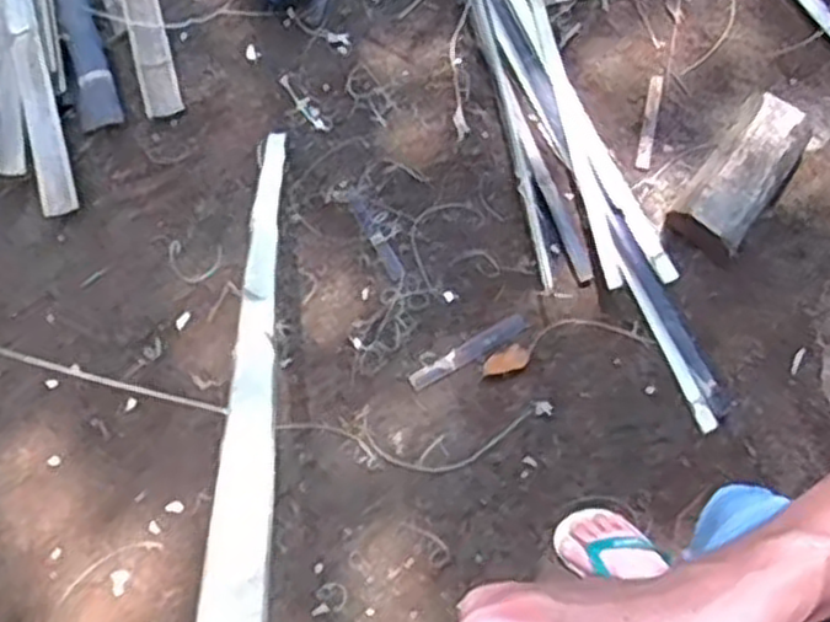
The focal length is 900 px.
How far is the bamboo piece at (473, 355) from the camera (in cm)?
154.9
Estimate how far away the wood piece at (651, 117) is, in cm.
172.1
